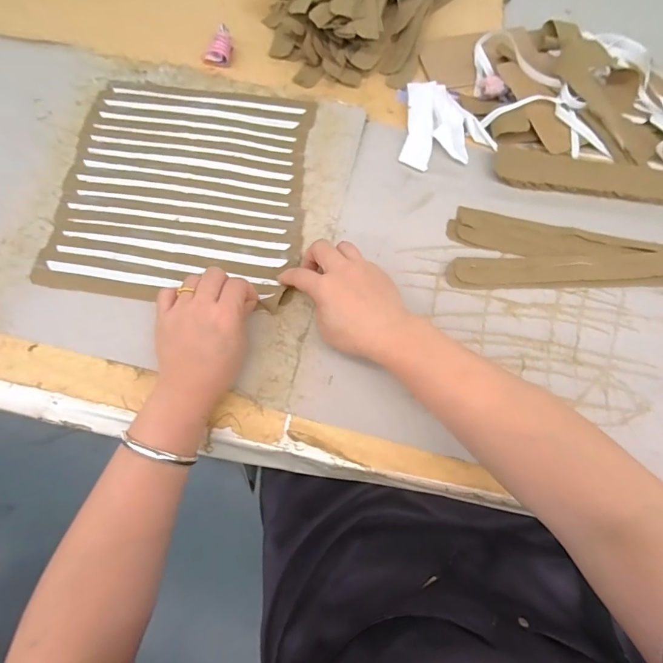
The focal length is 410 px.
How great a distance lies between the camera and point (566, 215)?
1.503ft

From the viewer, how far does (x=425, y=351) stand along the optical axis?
0.309m

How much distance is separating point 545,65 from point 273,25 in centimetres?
34.9

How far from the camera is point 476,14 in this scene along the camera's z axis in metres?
0.568

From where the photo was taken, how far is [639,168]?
477 millimetres

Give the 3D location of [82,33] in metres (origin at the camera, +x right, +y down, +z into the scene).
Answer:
(-0.323, -0.386, 0.529)

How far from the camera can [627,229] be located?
0.455 metres

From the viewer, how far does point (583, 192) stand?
45.9 cm

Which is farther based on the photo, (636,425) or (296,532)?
(296,532)

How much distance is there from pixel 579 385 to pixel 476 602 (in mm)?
222

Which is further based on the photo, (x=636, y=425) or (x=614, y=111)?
(x=614, y=111)

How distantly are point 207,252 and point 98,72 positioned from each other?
0.974ft

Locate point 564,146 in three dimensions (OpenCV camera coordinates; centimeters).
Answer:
(27.3, -21.6, 47.8)

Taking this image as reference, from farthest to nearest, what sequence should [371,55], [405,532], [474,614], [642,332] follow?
[371,55]
[405,532]
[642,332]
[474,614]

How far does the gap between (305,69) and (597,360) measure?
475 mm

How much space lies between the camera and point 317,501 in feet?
1.614

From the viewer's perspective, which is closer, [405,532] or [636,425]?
[636,425]

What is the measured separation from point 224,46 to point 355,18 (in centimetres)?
16.0

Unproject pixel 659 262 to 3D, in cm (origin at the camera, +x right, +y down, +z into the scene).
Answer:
(34.4, -7.3, 42.9)

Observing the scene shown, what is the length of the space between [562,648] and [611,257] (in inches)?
14.66

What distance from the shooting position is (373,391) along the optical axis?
385 mm

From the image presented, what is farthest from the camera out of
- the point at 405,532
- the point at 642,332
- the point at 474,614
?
the point at 405,532

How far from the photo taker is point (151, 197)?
444 millimetres
